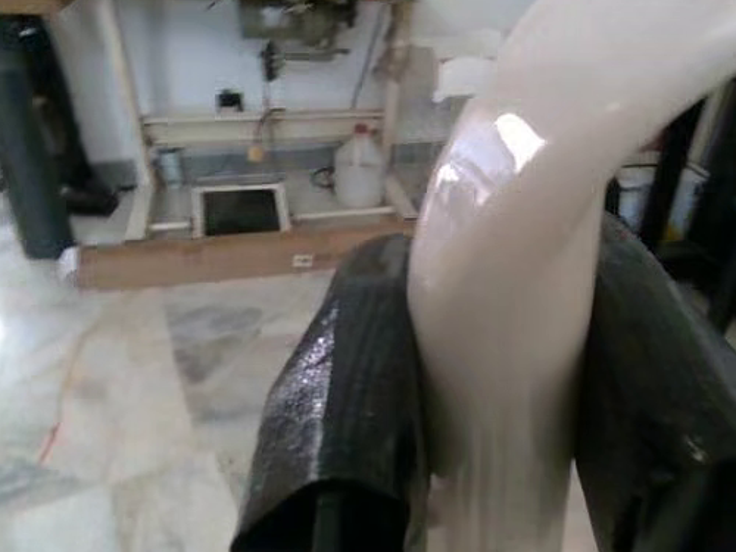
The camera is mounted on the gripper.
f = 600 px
1. By what amount is point (69, 390) deeper than point (445, 348)? No need to be exact. Tell me briefly.
About 1142 millimeters further away.
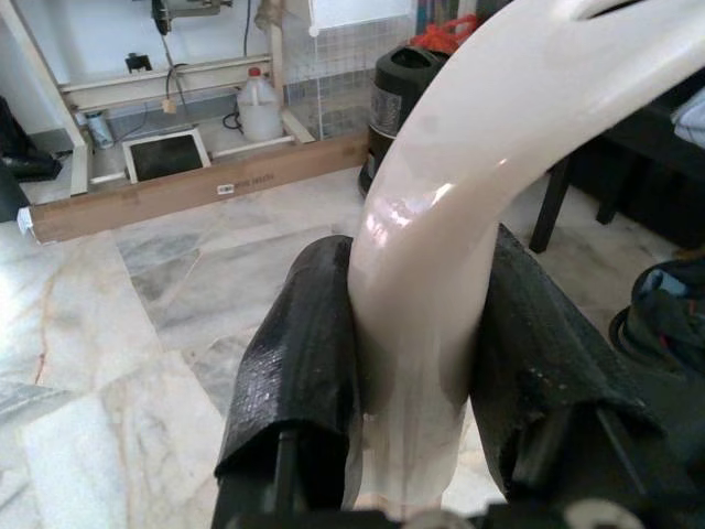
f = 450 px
2. By what amount is point (202, 389) deeper than point (131, 494)? No need to be exact. Tell me briefly.
About 143 millimeters further away.
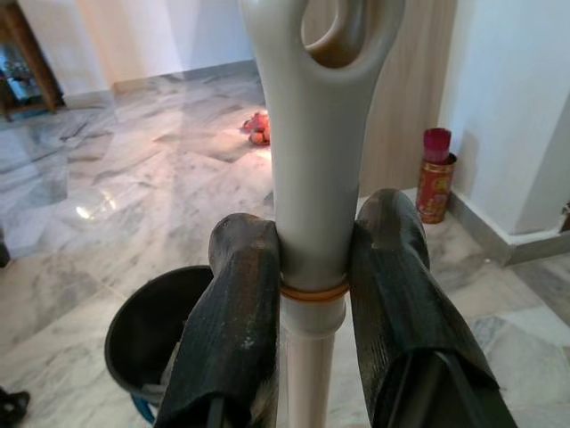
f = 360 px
3. By what amount is point (481, 128) deeper than point (328, 235)? No need to be exact. Tell me briefly.
About 948 millimeters further away.
